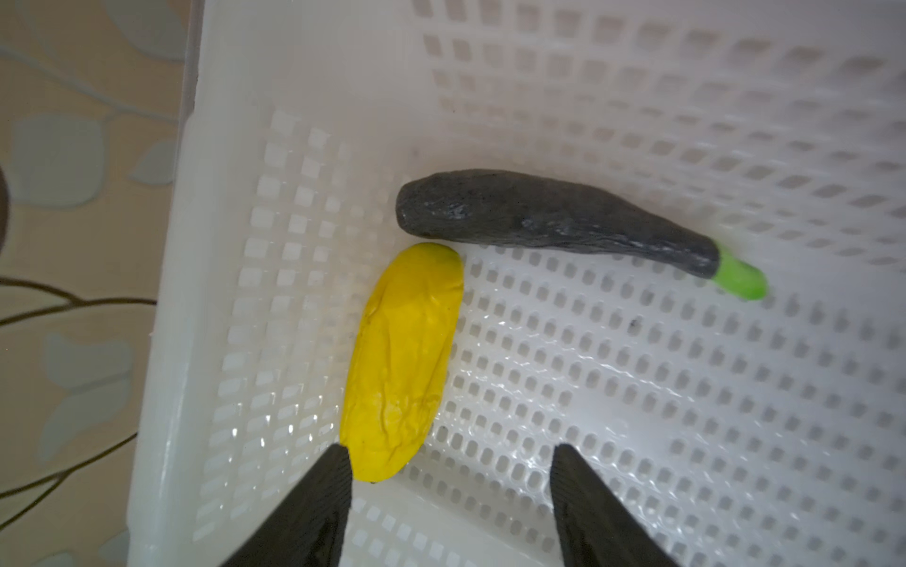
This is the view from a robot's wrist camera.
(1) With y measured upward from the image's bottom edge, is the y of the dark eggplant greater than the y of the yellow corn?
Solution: yes
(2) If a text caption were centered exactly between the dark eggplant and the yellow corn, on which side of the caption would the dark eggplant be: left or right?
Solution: right
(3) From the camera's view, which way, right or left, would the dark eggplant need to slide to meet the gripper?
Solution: left
